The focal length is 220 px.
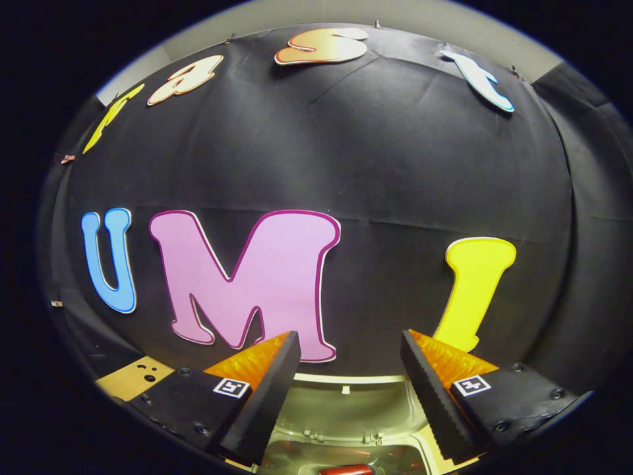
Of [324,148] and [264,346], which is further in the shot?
[324,148]

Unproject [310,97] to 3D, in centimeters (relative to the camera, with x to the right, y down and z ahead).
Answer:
(-2.2, -26.3, 28.1)

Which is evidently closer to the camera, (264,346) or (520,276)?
(264,346)

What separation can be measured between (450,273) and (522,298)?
0.242 metres

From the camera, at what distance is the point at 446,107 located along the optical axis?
25.7 centimetres

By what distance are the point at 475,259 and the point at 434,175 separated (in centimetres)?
17.2

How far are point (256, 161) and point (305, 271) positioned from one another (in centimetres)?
20.0

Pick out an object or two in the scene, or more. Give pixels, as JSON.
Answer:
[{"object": "open bin", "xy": [348, 454]}]

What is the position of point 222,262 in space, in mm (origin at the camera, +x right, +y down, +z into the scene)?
(-151, 43, 313)

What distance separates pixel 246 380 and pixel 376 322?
0.280 meters

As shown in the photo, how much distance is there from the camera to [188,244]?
31.2 cm

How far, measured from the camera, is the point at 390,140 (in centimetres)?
27.4

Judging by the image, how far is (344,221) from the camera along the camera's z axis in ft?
0.961

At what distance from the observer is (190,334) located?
0.347 metres

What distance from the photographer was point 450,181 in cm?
27.0

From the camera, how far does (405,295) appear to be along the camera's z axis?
0.297 metres

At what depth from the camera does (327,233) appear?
0.971 ft
